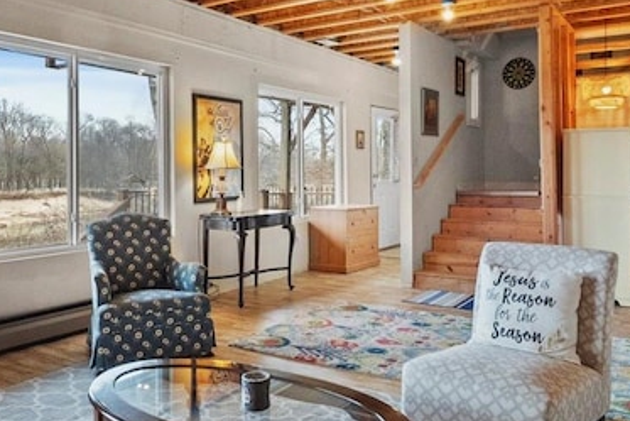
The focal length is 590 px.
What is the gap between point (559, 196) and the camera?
565 centimetres

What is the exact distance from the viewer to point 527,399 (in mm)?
2058

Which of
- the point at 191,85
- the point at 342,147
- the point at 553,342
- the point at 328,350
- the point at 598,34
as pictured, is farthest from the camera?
the point at 342,147

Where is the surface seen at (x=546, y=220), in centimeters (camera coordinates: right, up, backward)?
(223, -9, -560)

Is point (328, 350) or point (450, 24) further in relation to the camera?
point (450, 24)

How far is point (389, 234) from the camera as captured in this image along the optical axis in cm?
903

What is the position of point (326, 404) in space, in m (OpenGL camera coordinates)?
(0.04, -0.67, -2.08)

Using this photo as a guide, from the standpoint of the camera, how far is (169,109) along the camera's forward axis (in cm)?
536

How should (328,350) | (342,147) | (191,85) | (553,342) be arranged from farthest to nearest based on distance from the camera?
1. (342,147)
2. (191,85)
3. (328,350)
4. (553,342)

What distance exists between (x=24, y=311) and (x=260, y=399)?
2.94 meters

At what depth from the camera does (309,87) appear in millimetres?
7157

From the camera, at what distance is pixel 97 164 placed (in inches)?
192

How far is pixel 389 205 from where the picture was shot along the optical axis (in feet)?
29.9

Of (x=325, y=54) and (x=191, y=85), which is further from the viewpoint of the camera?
(x=325, y=54)

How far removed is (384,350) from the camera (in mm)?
4022

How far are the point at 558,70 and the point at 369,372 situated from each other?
3708mm

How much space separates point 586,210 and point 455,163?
2.07m

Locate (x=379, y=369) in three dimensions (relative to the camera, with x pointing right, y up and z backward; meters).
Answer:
(0.40, -0.98, -3.67)

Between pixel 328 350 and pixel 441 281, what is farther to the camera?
pixel 441 281

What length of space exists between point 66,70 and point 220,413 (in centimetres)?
351

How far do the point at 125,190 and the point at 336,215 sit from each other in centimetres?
266

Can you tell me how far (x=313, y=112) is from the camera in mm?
7486

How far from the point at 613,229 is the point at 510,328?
138 inches
